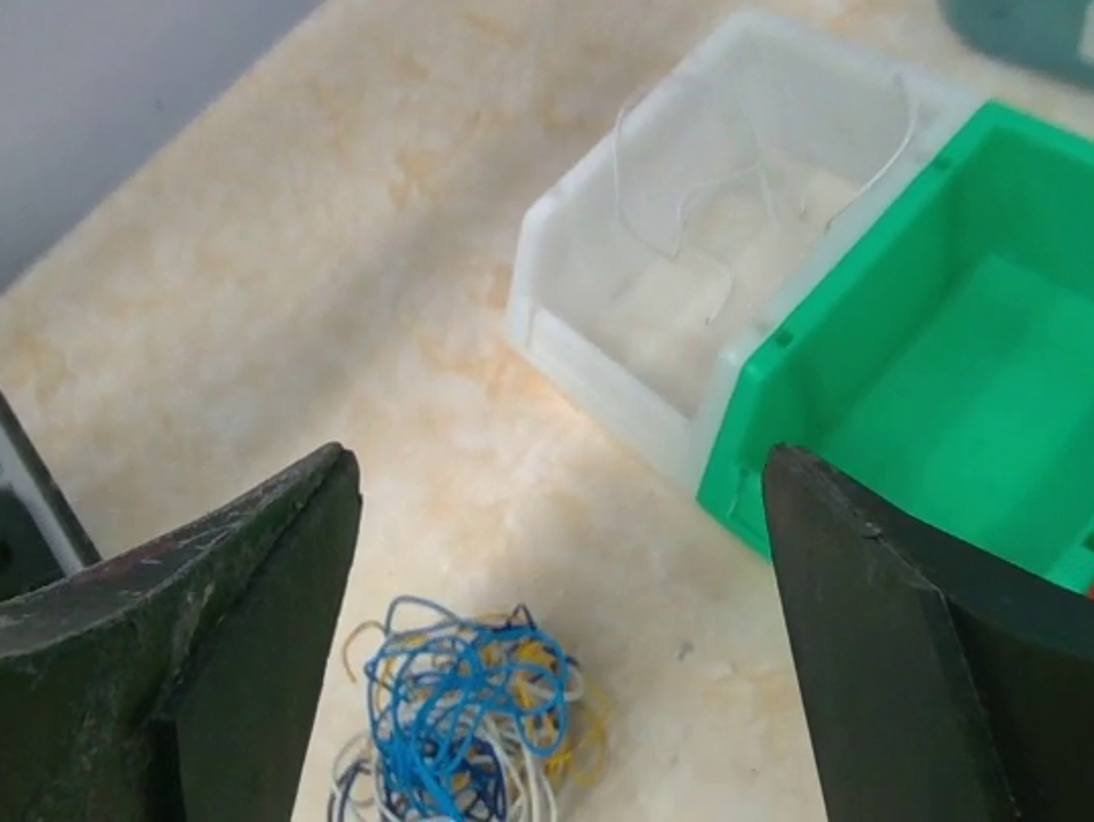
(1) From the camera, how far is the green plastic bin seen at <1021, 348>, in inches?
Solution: Roughly 13.8 in.
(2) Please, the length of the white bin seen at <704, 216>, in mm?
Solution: Roughly 185 mm.
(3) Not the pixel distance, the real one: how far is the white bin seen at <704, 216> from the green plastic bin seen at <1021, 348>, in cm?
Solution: Roughly 15.7 cm.
